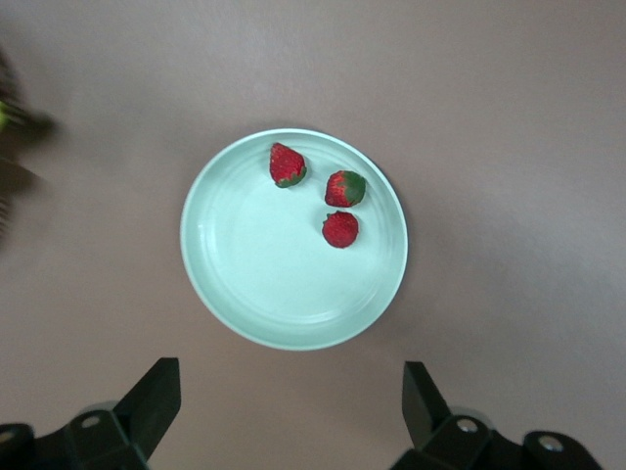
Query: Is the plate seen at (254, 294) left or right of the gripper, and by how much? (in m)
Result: That's 0.049 m left.
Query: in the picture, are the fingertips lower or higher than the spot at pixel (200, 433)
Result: The fingertips are higher in the picture.
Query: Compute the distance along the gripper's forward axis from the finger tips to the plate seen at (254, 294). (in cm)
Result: About 20.1 cm.
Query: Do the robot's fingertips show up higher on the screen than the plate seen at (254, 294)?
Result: No.
